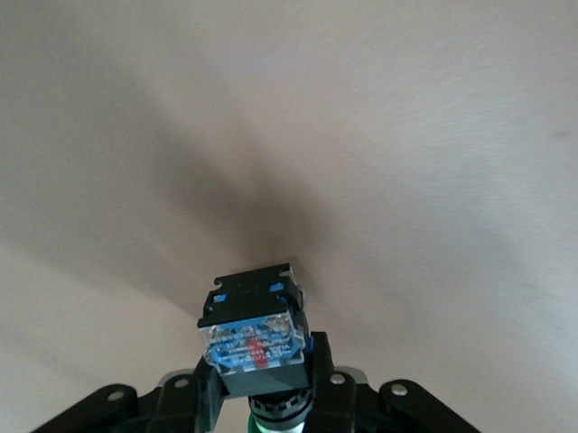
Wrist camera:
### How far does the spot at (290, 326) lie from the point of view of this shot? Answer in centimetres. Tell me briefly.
Along the camera's viewing axis, the spot at (290, 326) is 12.3 cm out.

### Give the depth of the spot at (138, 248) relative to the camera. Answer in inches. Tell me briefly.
The distance between the lens and the spot at (138, 248) is 6.1 in.

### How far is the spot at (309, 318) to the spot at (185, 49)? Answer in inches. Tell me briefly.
distance from the spot at (309, 318) to the spot at (185, 49) is roughly 5.1 in

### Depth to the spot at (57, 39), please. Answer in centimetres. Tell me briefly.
The spot at (57, 39) appears at a camera distance of 11.5 cm.

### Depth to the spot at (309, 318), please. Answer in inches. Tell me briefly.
The camera sees the spot at (309, 318) at a depth of 6.9 in.

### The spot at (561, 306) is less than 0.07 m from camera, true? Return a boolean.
False

